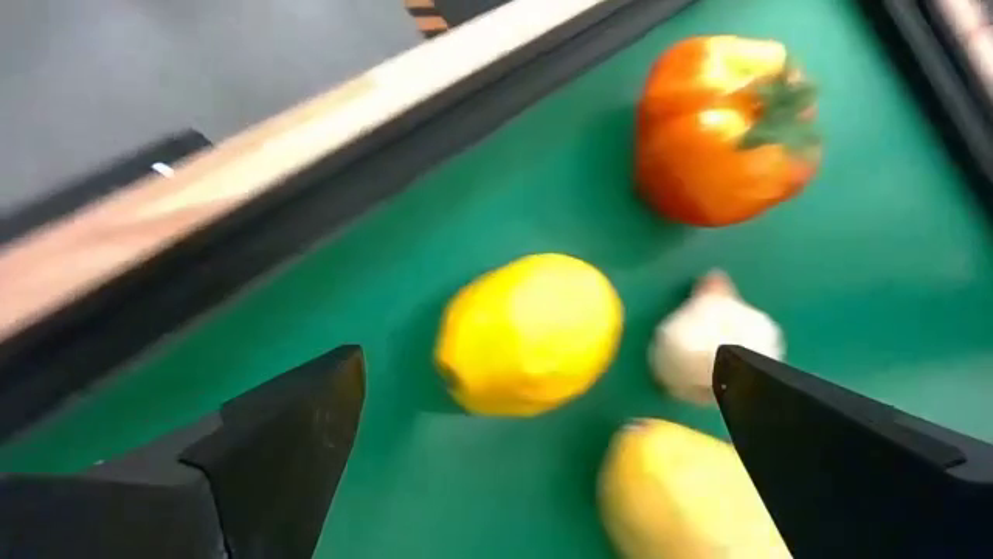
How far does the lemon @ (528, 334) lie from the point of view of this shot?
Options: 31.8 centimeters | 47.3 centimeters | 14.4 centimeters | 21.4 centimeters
14.4 centimeters
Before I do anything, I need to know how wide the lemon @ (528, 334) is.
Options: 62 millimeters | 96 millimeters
62 millimeters
